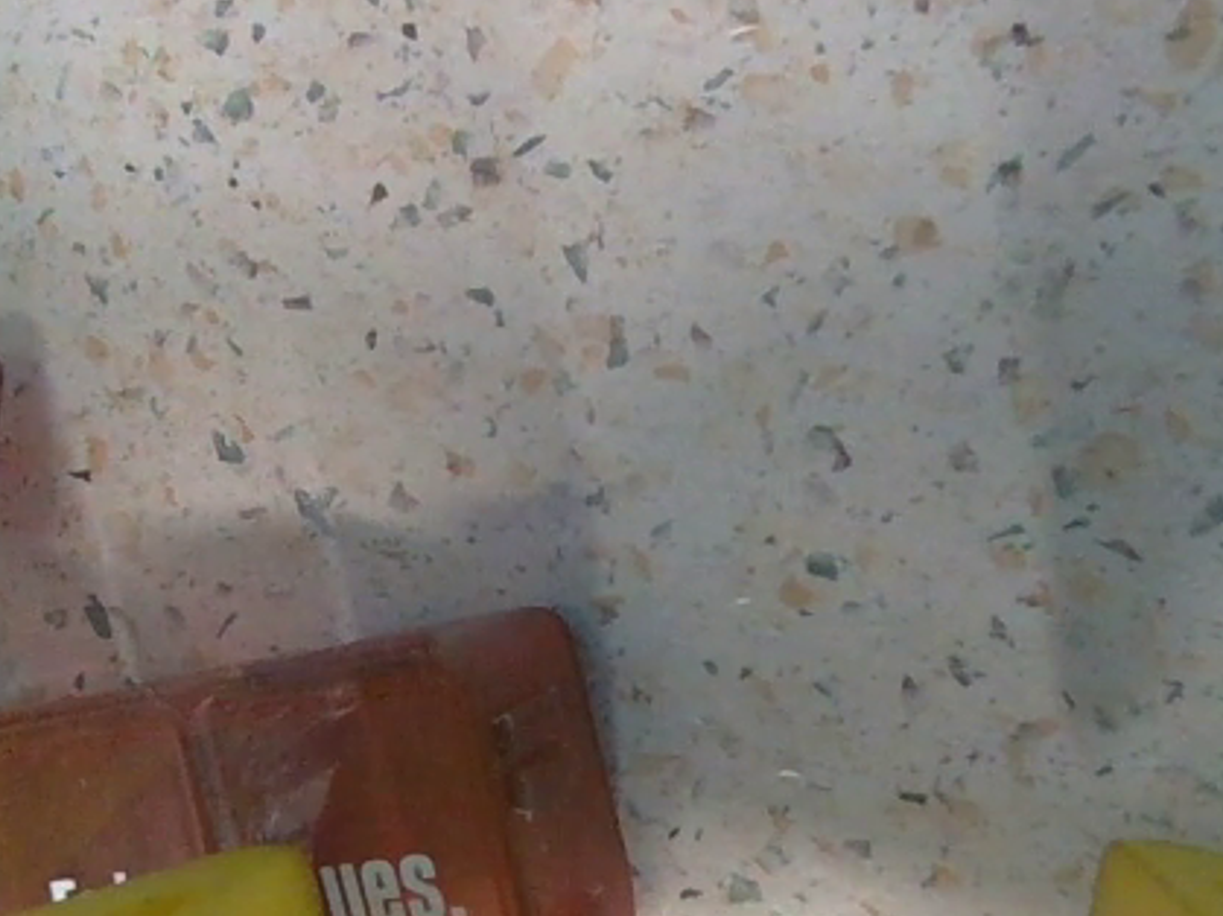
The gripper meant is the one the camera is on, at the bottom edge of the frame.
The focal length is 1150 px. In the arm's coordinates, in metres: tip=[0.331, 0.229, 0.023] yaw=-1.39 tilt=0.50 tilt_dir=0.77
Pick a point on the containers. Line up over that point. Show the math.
Containers: pixel (433, 862)
Spot straight below the gripper: (742, 844)
Error right in the image: about -0.019 m
Error up in the image: about 0.005 m
Image right, in the arm's axes = (cos(yaw), sin(yaw)) = (cos(-1.39), sin(-1.39)) = (0.180, -0.984)
Image up, in the arm's axes = (-sin(yaw), cos(yaw)) = (0.984, 0.180)
Move = error right * image right + error up * image up = -0.019 * (0.180, -0.984) + 0.005 * (0.984, 0.180) = (0.002, 0.020) m
Goal = tip + move = (0.331, 0.229) + (0.002, 0.020) = (0.333, 0.249) m
Length of the move = sqrt(0.002^2 + 0.020^2) = 0.02010 m
Lined up before moving (within 0.02 m)? 0.02010 >= 0.02, so no
